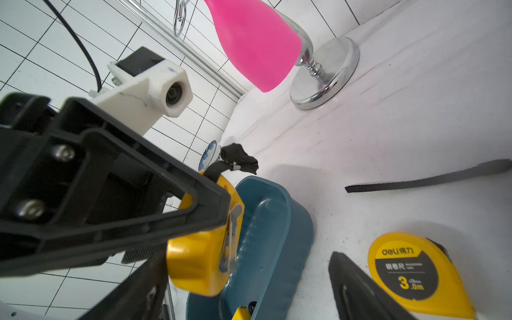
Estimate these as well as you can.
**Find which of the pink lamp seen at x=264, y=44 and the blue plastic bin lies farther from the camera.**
the blue plastic bin

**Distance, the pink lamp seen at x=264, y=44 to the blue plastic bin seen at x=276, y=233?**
257 millimetres

